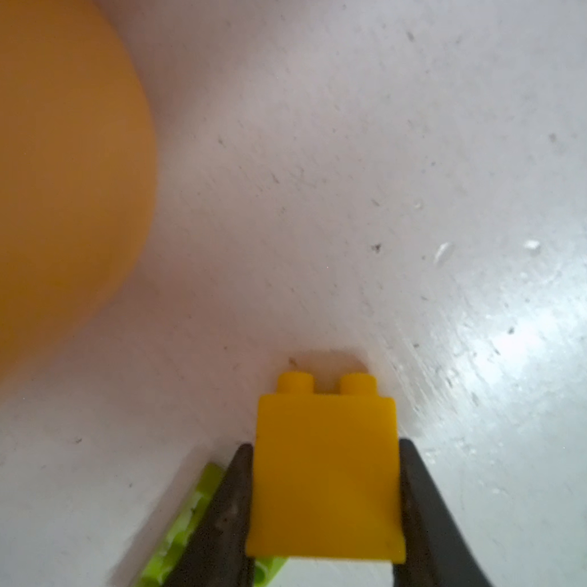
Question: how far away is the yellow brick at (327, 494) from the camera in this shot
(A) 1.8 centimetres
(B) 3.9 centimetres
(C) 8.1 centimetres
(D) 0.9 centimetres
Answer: C

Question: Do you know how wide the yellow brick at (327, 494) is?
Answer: 3.1 centimetres

